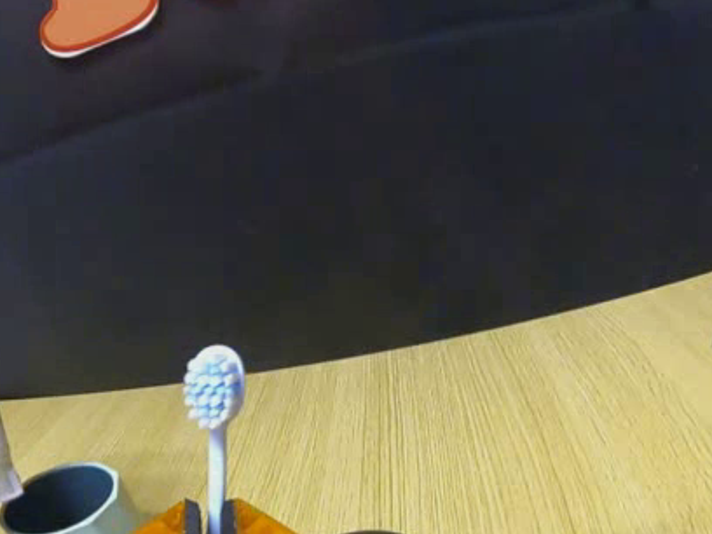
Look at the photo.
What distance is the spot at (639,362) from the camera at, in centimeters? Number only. 39.8
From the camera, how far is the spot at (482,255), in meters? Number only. 0.486
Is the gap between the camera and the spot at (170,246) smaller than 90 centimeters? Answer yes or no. yes
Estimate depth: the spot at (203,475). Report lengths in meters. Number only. 0.391
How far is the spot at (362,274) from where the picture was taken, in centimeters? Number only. 49.9
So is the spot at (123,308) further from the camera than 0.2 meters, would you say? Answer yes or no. yes
